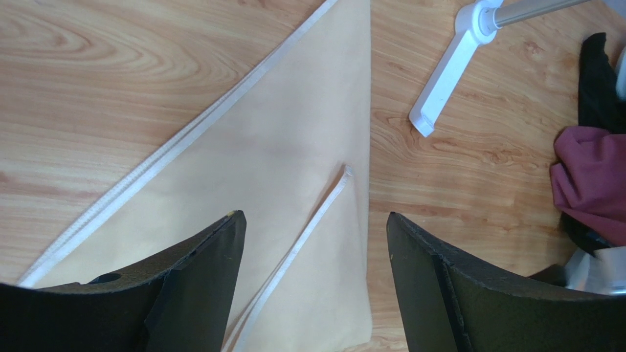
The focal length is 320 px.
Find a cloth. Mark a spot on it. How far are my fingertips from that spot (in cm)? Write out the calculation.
Where the fingertips would meet: pixel (315, 219), depth ≈ 14.9 cm
Cloth: pixel (588, 176), depth ≈ 54.2 cm
Forward = object depth − fingertip depth = 54.2 − 14.9 = 39.3 cm
Right of the fingertips ≈ 46.8 cm
Down from the fingertips ≈ -2.3 cm
Total distance = √(forward² + right² + down²) = √(39.3² + 46.8² + (-2.3)²) = 61.2 cm
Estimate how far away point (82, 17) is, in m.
0.25
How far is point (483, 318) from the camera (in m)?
0.06
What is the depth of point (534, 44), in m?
0.52
